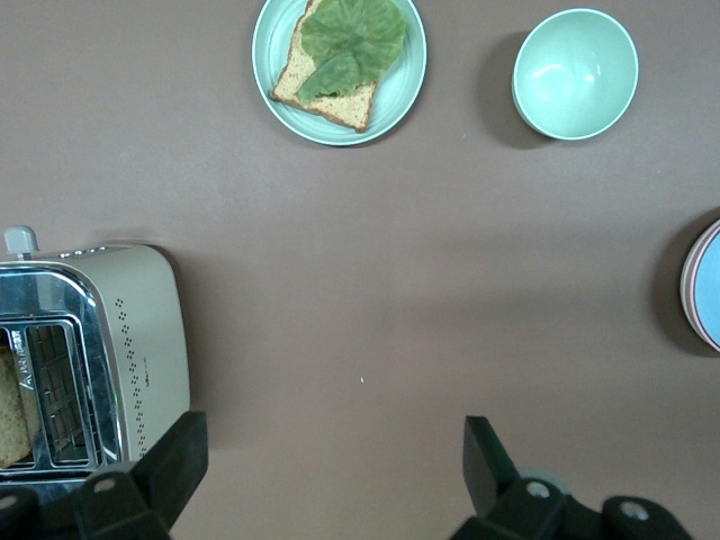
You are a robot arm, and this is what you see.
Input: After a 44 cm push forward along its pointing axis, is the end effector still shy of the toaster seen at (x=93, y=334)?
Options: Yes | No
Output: No
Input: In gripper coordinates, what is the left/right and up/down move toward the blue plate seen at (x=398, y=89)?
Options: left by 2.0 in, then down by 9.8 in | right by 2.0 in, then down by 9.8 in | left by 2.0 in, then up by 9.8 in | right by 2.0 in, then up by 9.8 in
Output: right by 2.0 in, then up by 9.8 in
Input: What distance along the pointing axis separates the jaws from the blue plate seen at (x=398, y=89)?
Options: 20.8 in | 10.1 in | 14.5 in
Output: 14.5 in
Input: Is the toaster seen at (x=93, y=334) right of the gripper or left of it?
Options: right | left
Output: left
